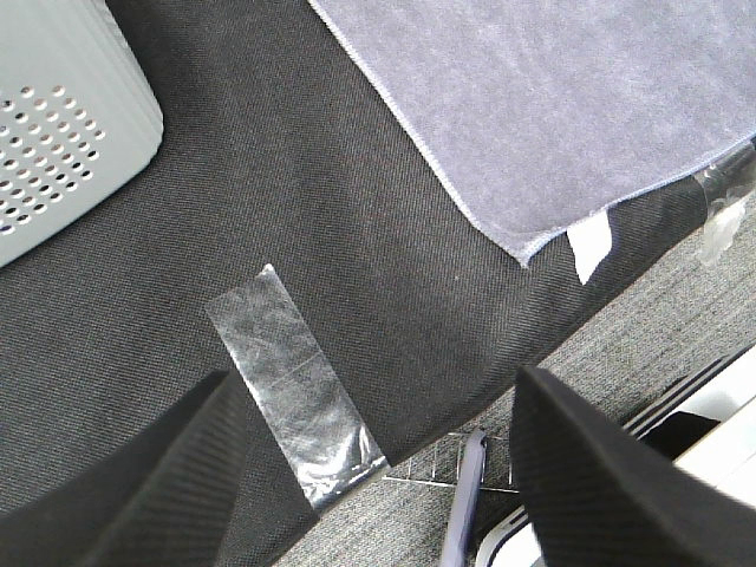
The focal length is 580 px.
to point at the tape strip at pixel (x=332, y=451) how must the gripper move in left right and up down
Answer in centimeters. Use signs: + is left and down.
[2.1, 13.5]
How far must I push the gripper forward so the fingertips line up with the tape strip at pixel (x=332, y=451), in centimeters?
15.4
